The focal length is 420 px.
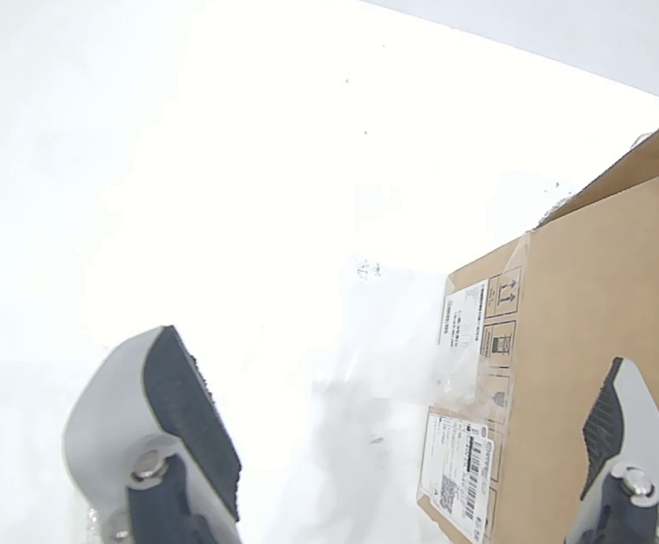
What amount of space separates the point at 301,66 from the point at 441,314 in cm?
28.1

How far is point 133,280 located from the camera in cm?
39.6

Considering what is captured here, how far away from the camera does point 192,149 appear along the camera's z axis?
1.389 ft

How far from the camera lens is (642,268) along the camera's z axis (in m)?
0.171

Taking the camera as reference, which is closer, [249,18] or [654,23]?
[249,18]

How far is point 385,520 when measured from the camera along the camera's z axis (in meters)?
0.372

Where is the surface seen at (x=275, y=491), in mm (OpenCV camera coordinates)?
(-52, 201, 370)

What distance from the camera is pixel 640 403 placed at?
0.091 meters

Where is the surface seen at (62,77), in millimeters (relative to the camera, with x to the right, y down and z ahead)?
(-233, -169, 423)

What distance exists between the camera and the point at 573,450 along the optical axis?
7.16 inches

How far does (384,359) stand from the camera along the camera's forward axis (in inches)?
15.91

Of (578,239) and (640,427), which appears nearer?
(640,427)

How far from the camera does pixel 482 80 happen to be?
47.2cm

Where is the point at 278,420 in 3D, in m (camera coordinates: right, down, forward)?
(-0.048, 0.137, 0.383)

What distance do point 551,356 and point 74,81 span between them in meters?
0.457

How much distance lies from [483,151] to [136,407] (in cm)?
45.0

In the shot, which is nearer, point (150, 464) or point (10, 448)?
point (150, 464)

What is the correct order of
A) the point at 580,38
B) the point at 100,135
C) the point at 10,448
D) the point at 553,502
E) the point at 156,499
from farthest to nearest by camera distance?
the point at 580,38 > the point at 100,135 > the point at 10,448 > the point at 553,502 > the point at 156,499

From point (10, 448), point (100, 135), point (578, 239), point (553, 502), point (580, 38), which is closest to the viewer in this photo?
point (553, 502)

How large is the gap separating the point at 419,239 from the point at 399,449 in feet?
0.700

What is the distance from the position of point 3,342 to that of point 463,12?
1.325 meters

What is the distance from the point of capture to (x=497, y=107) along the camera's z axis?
0.469 metres

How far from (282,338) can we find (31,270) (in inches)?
8.48
